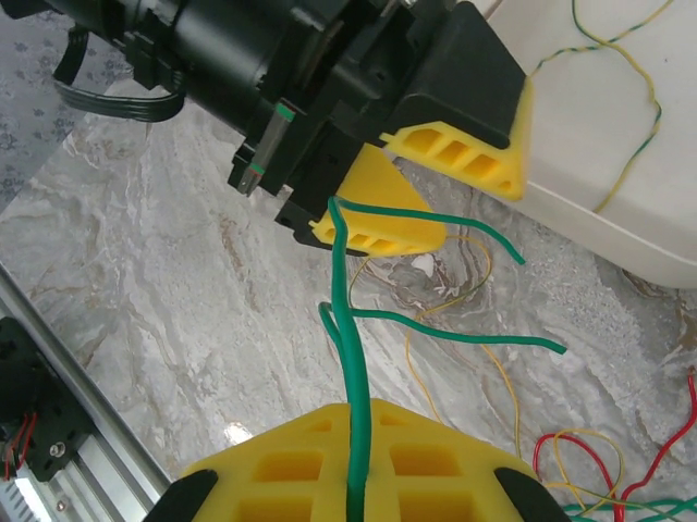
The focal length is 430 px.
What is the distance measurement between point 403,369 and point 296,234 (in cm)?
20.2

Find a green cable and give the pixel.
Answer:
(349,348)

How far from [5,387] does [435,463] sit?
489mm

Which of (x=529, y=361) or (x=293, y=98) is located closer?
(x=293, y=98)

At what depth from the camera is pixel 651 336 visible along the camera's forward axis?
307 mm

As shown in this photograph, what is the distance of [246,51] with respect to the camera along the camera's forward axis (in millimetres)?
133

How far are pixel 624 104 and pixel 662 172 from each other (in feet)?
0.23

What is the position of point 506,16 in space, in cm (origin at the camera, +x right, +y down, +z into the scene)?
(13.3, -20.7, 35.6)

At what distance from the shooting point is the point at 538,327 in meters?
0.33

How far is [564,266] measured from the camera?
34.1 centimetres

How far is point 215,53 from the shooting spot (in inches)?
5.30

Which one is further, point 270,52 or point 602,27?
point 602,27

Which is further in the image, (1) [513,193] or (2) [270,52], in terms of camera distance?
(1) [513,193]

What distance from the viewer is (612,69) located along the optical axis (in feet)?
1.24

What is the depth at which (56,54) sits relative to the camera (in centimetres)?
58.4

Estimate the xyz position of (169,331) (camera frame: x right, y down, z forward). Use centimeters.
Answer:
(-18.4, 7.1, 43.2)

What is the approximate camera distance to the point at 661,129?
0.35m

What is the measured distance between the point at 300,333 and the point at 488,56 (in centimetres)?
29.6
